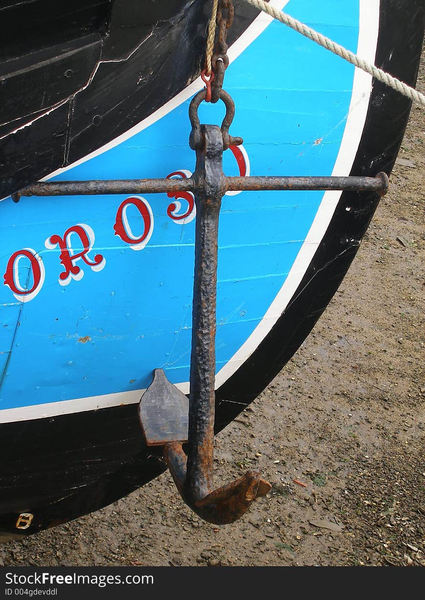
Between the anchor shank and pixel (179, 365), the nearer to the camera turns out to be the anchor shank.
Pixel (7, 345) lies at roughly 308 centimetres from the camera.
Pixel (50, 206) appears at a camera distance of 294 centimetres.
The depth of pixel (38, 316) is 310 centimetres.
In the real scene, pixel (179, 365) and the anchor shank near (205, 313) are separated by 80 centimetres, point to point.
